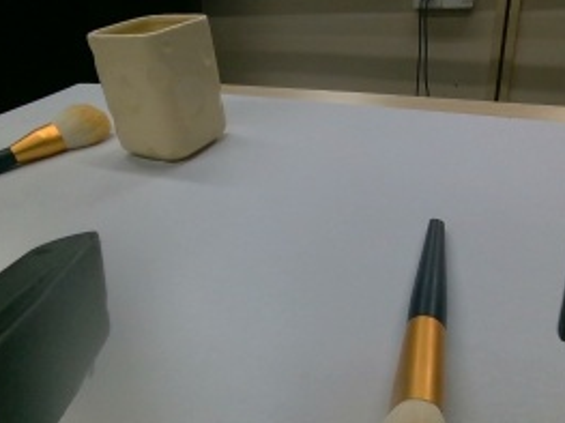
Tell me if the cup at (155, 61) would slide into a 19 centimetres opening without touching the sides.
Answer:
yes
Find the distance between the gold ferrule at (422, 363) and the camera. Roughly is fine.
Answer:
18 centimetres
